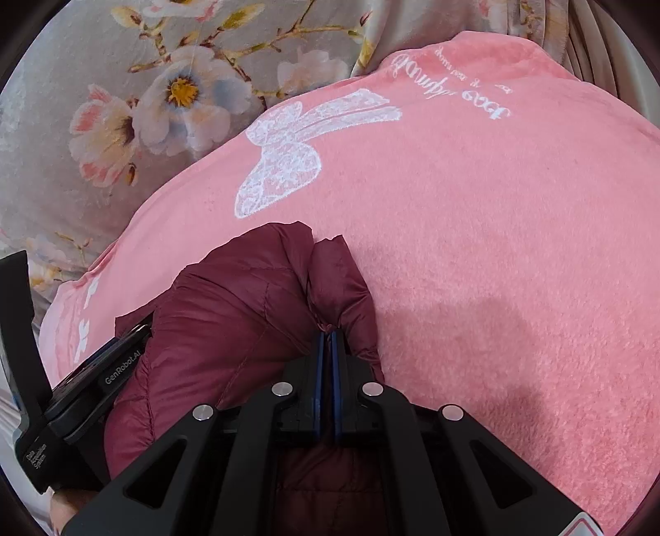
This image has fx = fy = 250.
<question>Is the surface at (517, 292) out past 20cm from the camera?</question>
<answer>No</answer>
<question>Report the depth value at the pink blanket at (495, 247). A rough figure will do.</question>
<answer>11cm</answer>
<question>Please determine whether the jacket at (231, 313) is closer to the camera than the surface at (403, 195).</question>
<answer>Yes</answer>
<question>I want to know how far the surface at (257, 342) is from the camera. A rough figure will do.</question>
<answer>11cm</answer>
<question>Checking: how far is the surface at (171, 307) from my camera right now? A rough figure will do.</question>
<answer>11cm</answer>
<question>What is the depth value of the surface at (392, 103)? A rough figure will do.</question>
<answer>27cm</answer>
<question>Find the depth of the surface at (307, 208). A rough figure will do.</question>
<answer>20cm</answer>
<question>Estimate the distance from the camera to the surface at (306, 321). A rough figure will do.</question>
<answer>12cm</answer>
